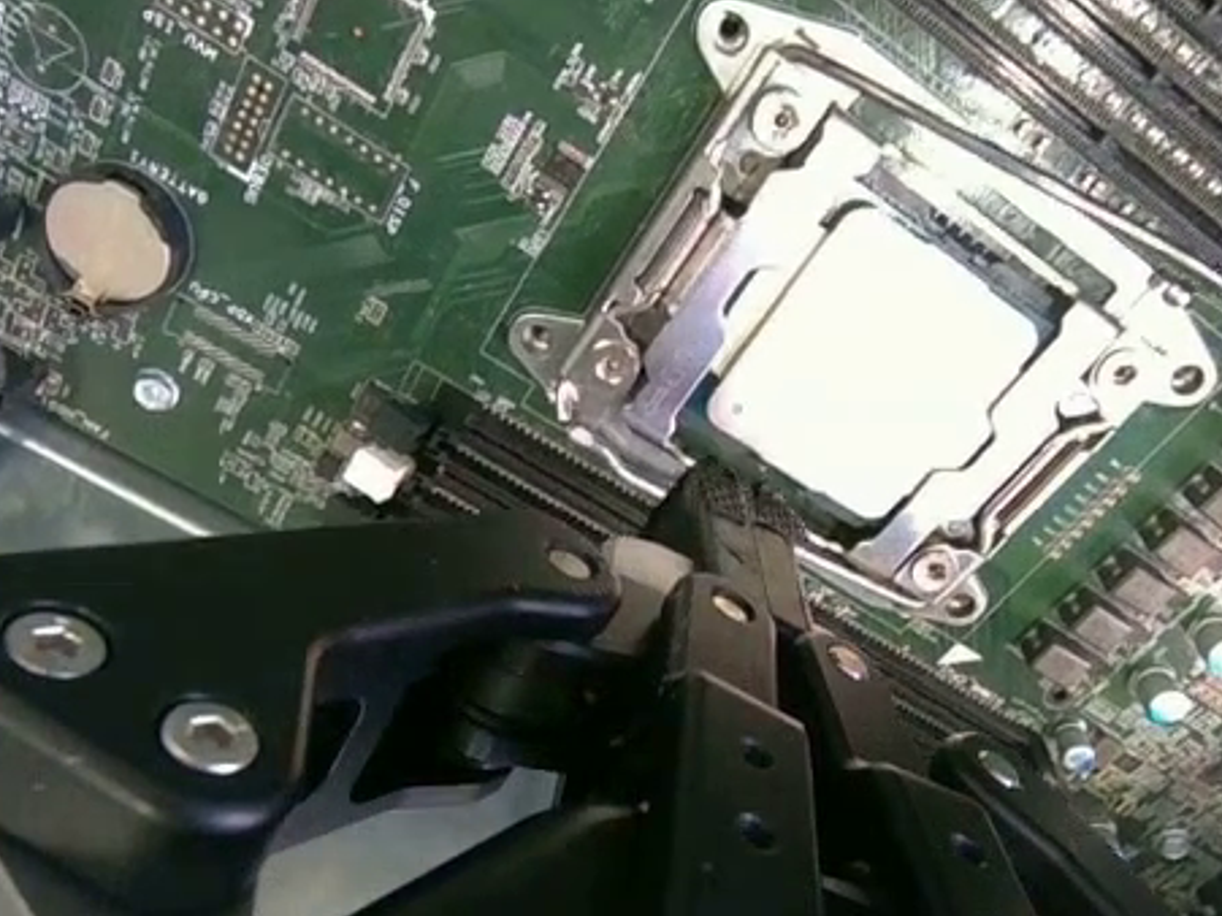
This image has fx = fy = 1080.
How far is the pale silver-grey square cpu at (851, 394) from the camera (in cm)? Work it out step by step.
Actual span ≈ 4.3 cm
Opposite edges: (792, 474), (953, 259)
Apparent span = √((953 - 792)² + (474 - 259)²) = 269 px
Depth = focal length × actual span / apparent span = 1080 × 4.3 / 269 = 17.3 cm
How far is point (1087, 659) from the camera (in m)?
0.208
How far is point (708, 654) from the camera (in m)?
0.108
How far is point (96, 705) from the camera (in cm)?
6.8
